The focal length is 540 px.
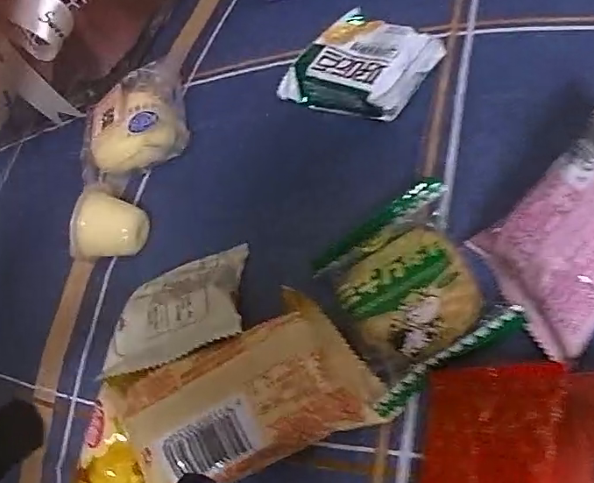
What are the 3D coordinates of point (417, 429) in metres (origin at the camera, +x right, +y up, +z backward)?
(0.044, -0.070, -0.189)

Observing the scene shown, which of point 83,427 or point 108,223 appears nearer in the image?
point 83,427

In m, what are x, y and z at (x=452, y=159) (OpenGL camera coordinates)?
(0.070, 0.039, -0.239)

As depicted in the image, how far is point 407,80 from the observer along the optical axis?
0.849 feet

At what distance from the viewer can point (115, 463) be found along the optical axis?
7.92 inches

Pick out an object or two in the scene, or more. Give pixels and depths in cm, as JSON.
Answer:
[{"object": "green round cookie", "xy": [413, 290], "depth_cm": 19.4}, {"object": "tan pack", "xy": [251, 404], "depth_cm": 18.1}, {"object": "grey pack", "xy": [180, 316], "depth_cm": 20.8}, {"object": "wrapped bun", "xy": [137, 128], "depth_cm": 30.4}, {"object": "green-white pack", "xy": [360, 71], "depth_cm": 25.9}, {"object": "small cup", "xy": [110, 229], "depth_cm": 30.2}]

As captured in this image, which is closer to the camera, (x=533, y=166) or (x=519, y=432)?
(x=519, y=432)

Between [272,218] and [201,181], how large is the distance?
65 millimetres

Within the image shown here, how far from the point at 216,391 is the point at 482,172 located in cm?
14.5

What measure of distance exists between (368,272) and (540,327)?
6.9 centimetres

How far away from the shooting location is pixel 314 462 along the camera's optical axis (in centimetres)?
20.3

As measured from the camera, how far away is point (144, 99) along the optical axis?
311 millimetres

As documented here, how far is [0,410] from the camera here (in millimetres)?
160

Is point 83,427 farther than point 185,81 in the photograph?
No

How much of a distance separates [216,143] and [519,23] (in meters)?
0.189

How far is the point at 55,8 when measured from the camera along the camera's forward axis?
0.307 metres

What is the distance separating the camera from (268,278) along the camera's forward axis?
25.7 cm

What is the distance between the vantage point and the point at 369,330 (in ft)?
0.640
